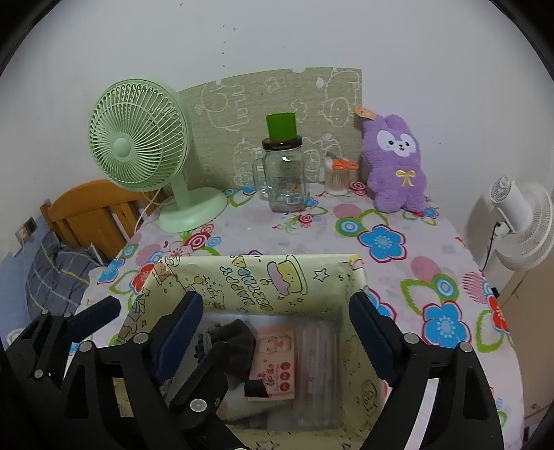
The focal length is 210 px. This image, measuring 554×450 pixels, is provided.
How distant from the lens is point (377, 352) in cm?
7.4

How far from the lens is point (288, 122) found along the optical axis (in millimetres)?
319

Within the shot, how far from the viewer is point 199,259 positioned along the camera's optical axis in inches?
7.41

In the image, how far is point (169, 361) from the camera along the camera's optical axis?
0.067 meters

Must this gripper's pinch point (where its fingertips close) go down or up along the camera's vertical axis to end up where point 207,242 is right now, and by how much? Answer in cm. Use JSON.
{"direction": "up", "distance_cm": 2.8}

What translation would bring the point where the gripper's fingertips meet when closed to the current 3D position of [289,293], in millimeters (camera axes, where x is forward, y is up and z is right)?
(66, -16, 12)

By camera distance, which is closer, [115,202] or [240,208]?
[240,208]

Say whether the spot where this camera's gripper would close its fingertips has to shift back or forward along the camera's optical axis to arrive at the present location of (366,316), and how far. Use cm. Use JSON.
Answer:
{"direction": "back", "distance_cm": 4.0}

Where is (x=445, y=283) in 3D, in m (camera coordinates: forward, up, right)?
(0.227, -0.066, 0.242)

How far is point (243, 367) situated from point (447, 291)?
0.276 m

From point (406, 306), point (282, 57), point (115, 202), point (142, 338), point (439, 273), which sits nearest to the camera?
point (142, 338)

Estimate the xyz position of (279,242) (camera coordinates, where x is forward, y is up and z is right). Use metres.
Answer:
(0.348, -0.009, 0.006)

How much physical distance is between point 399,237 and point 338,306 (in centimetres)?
19.8

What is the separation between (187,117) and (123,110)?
0.110 meters

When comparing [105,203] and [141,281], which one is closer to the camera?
[141,281]

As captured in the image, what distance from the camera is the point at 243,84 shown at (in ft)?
1.244

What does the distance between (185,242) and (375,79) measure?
52.9cm

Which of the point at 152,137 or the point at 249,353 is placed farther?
the point at 152,137

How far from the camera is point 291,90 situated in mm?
381

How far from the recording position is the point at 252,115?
0.426 m

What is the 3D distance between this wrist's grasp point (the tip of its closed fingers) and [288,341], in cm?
8.9

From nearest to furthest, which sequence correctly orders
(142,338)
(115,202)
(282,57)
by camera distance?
(142,338) → (282,57) → (115,202)

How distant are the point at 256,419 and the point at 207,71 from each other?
0.598 metres

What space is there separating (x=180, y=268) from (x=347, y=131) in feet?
1.441

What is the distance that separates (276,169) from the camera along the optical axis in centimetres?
35.8

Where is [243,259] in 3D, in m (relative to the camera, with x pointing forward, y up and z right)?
(0.183, -0.019, -0.028)

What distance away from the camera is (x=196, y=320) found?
3.99 inches
